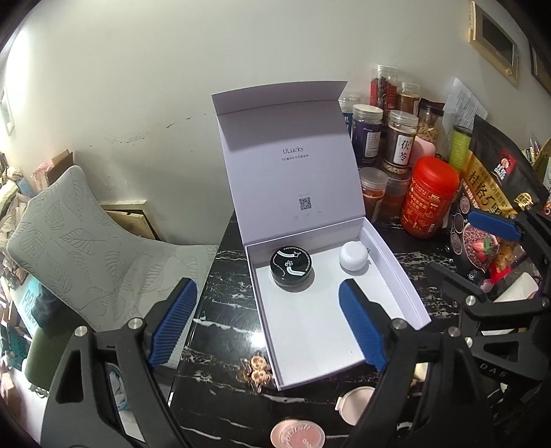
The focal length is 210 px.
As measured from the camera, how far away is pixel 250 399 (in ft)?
0.685

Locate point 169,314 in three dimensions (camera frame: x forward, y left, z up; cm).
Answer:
(8.0, 4.4, -4.1)

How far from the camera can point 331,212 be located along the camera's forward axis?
345 millimetres

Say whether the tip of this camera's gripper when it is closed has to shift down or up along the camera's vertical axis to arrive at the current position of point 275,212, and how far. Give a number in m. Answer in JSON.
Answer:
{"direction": "up", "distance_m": 0.048}

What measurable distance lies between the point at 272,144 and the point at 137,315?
0.681 m

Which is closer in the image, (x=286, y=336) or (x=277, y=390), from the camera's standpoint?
(x=277, y=390)

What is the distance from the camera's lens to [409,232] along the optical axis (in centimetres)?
37.6

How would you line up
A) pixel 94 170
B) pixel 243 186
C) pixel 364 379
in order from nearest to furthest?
pixel 364 379
pixel 243 186
pixel 94 170

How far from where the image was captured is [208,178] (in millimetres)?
610

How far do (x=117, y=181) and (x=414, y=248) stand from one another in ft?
3.224

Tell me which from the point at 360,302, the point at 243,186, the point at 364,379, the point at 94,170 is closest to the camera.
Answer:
the point at 360,302

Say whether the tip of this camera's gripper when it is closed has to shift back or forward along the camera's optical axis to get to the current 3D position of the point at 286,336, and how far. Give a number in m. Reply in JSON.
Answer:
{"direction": "forward", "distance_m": 0.143}

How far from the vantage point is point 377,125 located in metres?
0.318

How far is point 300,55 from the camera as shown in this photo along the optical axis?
34.1cm

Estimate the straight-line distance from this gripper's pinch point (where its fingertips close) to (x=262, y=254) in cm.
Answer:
22.6

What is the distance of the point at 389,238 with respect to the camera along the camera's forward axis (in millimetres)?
383

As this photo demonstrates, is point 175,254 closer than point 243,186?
No

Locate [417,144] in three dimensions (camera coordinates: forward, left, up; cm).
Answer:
(33.9, -30.8, 15.9)

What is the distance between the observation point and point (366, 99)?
37.3cm

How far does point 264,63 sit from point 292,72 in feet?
0.211

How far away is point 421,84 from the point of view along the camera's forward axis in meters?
0.307

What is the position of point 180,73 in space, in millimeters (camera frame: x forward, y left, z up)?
(396, 217, 363)

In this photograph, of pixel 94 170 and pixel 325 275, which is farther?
pixel 94 170

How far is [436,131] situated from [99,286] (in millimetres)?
1052

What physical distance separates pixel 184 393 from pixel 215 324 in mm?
128

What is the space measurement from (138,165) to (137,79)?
0.306m

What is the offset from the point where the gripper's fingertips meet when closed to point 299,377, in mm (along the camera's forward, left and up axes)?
(97, -41, -176)
